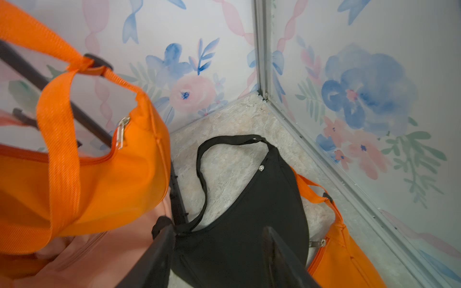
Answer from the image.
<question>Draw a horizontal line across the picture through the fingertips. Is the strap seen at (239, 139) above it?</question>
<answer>yes</answer>
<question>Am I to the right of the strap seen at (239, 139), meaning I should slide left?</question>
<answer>no</answer>
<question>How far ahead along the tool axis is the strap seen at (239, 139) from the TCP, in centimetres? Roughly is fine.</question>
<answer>34 centimetres</answer>
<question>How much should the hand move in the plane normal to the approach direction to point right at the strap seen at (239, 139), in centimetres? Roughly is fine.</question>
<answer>right: 5 centimetres and down: 10 centimetres</answer>
